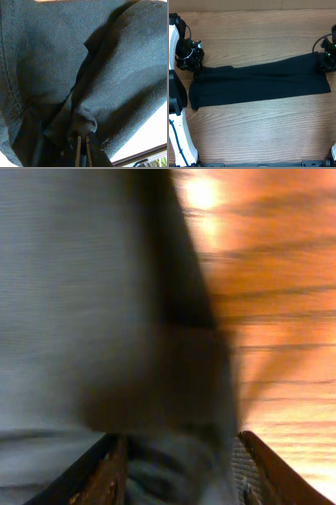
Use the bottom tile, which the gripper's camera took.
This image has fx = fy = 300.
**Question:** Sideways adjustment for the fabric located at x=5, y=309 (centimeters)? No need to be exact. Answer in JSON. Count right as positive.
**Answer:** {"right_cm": -5}

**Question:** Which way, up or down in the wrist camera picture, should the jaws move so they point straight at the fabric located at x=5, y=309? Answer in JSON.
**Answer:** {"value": "up"}

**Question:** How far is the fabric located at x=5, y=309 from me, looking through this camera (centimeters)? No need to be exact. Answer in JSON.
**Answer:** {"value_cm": 9}

